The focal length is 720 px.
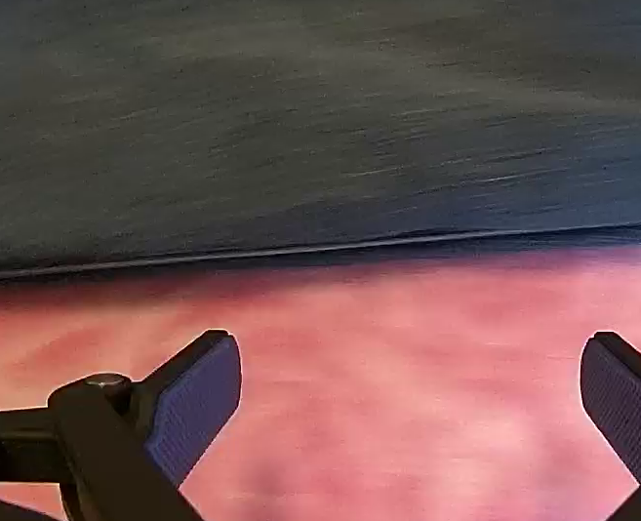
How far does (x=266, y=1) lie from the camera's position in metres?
0.30

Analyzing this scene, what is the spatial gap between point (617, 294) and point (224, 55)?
0.18 metres

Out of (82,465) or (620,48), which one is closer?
(82,465)

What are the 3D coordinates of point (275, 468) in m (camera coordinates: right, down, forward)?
(-0.016, 0.070, 0.235)

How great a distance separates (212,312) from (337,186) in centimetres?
6.4

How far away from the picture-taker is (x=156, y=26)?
29.5 centimetres

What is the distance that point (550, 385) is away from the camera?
0.775 feet

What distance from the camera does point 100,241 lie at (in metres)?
0.26

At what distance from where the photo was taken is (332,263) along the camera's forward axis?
0.847 feet

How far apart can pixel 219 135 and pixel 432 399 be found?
127mm

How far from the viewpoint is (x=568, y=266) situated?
9.85 inches

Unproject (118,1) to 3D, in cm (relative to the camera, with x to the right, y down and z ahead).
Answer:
(-9.3, -11.3, 30.1)

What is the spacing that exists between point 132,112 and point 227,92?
3.9cm

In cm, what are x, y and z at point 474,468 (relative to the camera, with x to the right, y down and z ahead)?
(4.9, 7.0, 22.9)

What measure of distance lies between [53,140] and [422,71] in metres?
0.15

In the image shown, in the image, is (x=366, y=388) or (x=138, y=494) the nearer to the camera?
(x=138, y=494)

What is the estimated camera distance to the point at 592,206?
0.24 meters

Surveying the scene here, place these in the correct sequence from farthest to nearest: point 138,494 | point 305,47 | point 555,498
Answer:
1. point 305,47
2. point 555,498
3. point 138,494

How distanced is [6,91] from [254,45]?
0.362 feet

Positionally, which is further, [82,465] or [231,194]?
[231,194]

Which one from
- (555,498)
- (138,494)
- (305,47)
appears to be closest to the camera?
(138,494)

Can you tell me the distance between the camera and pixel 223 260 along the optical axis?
26.1 cm

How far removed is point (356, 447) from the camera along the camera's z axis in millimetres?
236
